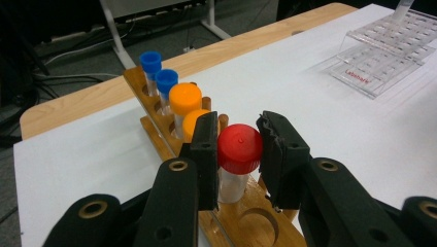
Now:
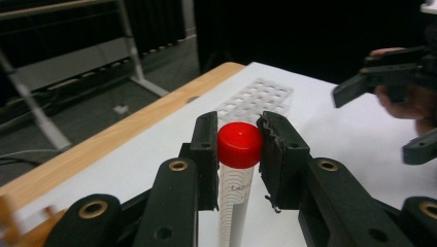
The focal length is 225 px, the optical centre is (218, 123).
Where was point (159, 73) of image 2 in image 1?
[229, 21]
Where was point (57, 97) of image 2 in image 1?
[132, 30]
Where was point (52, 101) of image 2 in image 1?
[128, 32]
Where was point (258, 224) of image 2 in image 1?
[394, 160]
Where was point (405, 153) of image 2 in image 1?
out of view
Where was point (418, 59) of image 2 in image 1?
out of view
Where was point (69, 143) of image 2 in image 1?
hidden
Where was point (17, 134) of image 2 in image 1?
[98, 58]
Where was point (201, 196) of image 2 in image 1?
on the gripper
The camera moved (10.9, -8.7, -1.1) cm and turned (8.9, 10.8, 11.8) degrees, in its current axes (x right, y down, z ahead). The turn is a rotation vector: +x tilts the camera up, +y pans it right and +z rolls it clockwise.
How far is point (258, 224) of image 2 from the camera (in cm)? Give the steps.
Match in image 1: (394, 160)
Lens distortion: small
Without the rotation = (394, 160) rotated by (-8.9, -10.8, -11.8) degrees = (344, 160)
Parallax in x = 344 − 258 = 86 px
Pixels from centre = 344 − 218 = 126 px
Depth = (focal length × move right − pixels from centre × move ahead) ÷ parallax = (225 × 10.9 − 126 × (-1.1)) ÷ 86 = (2452.5 − (-138.6)) ÷ 86 = 2591.1 ÷ 86 = 30.1 cm
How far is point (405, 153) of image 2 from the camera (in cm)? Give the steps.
Match in image 1: out of view, so can't triangulate
Depth by eye ≈ 17.5 cm
